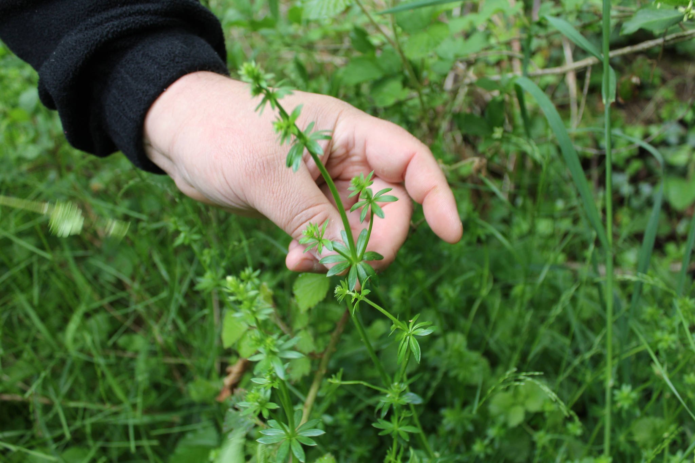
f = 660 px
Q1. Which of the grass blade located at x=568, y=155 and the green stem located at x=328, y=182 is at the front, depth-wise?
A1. green stem

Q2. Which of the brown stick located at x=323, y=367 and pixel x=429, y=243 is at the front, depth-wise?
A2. brown stick located at x=323, y=367

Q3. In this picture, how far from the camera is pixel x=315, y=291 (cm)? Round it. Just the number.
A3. 41

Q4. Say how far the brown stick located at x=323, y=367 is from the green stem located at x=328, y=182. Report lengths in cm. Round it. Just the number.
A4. 14

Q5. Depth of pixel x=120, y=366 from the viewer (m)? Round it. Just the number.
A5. 0.57

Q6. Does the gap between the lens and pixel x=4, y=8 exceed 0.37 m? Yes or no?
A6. Yes.

